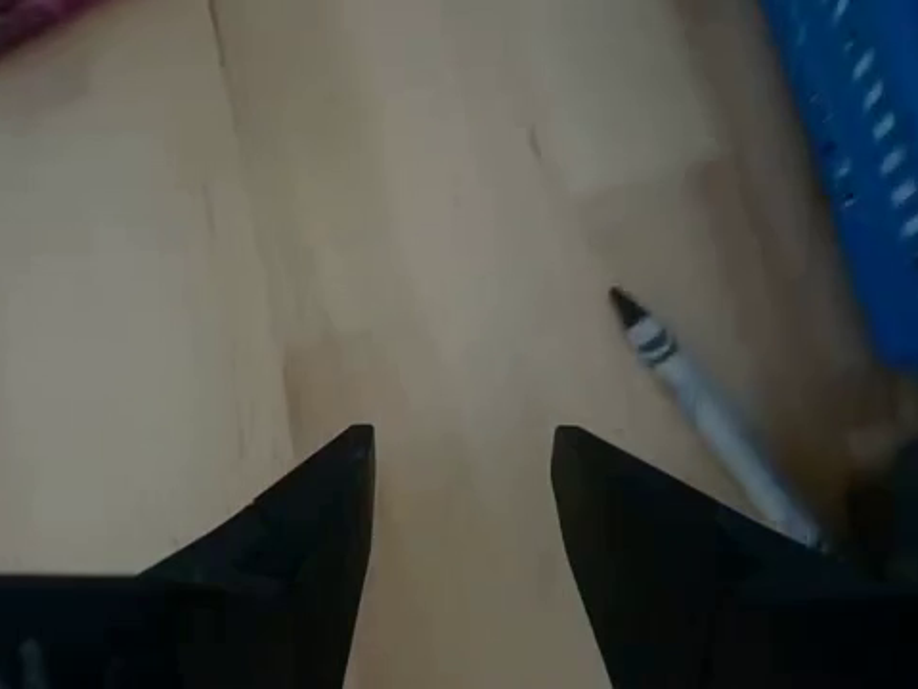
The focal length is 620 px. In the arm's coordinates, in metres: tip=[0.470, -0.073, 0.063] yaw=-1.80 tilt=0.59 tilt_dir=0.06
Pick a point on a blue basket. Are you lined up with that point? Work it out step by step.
Blue basket: pixel (903, 87)
Going straight down, the gripper lands at: (494, 467)
Error right in the image: about 0.079 m
Error up in the image: about 0.065 m
Image right, in the arm's axes = (cos(yaw), sin(yaw)) = (cos(-1.80), sin(-1.80)) = (-0.227, -0.974)
Image up, in the arm's axes = (-sin(yaw), cos(yaw)) = (0.974, -0.227)
Move = error right * image right + error up * image up = 0.079 * (-0.227, -0.974) + 0.065 * (0.974, -0.227) = (0.045, -0.092) m
Goal = tip + move = (0.470, -0.073) + (0.045, -0.092) = (0.515, -0.165) m
Distance to move = sqrt(0.045^2 + (-0.092)^2) = 0.102 m
Lined up (within 0.02 m)? 0.102 >= 0.02, so no
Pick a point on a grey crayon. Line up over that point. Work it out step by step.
Grey crayon: pixel (721, 429)
Going straight down, the gripper lands at: (494, 467)
Error right in the image: about 0.057 m
Error up in the image: about 0.009 m
Image right, in the arm's axes = (cos(yaw), sin(yaw)) = (cos(-1.80), sin(-1.80)) = (-0.227, -0.974)
Image up, in the arm's axes = (-sin(yaw), cos(yaw)) = (0.974, -0.227)
Move = error right * image right + error up * image up = 0.057 * (-0.227, -0.974) + 0.009 * (0.974, -0.227) = (-0.004, -0.058) m
Goal = tip + move = (0.470, -0.073) + (-0.004, -0.058) = (0.466, -0.131) m
Distance to move = sqrt((-0.004)^2 + (-0.058)^2) = 0.058 m
Lined up already (within 0.02 m)? 0.058 >= 0.02, so no
